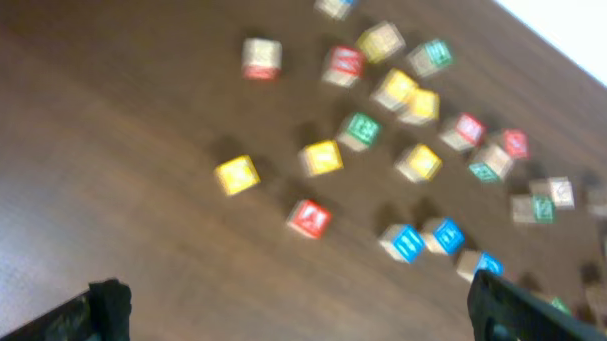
Which way is the block at x=310, y=218 from the fingertips, left or right, and how far? right by 2.2 centimeters
Side of the cube at x=236, y=174 with respect to the end effector: left or right? left
Along the line the hand is pointing, how far ahead of the fingertips does the cube at x=236, y=174 lie? 22.8 centimeters
